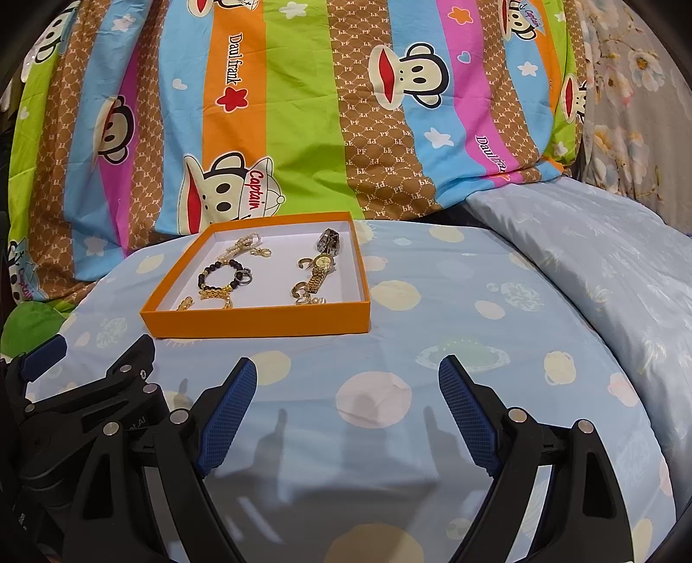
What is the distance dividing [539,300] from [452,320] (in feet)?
0.377

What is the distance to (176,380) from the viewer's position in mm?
173

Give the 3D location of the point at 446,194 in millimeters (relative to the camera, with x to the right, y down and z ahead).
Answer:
(173, -171, 428)

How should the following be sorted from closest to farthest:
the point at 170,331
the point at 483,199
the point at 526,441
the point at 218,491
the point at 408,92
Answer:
the point at 526,441 → the point at 218,491 → the point at 170,331 → the point at 483,199 → the point at 408,92

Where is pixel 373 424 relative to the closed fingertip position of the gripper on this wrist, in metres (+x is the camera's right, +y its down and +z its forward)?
(0.015, 0.044, 0.020)

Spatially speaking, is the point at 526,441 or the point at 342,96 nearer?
the point at 526,441

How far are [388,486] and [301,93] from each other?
2.015 ft

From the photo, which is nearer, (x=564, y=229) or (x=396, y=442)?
(x=396, y=442)

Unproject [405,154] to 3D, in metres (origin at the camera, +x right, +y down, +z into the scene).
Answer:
(0.113, -0.267, 0.467)

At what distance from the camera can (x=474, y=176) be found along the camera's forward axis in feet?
1.452

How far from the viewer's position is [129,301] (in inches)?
10.09

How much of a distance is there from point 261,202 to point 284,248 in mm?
175

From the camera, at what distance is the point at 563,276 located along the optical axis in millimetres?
233

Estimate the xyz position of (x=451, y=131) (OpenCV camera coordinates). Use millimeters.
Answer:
(227, -350, 481)

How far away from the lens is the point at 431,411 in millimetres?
153

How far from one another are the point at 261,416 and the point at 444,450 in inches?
4.53

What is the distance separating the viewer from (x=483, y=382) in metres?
0.166

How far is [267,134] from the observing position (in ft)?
1.437

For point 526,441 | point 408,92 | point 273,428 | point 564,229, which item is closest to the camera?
point 526,441

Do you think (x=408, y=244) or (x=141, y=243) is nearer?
(x=408, y=244)

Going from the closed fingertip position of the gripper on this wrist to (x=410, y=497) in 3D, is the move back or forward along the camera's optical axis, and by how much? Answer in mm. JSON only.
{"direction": "back", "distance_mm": 20}

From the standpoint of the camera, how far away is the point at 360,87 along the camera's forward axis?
1.442 ft

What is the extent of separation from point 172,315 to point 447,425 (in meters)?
0.226

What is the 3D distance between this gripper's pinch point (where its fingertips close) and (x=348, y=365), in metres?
0.060

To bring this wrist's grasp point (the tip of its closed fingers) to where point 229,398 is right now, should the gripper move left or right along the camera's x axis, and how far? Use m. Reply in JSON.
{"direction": "left", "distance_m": 0.042}

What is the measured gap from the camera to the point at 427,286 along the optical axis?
261 millimetres

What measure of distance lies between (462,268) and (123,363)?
315 millimetres
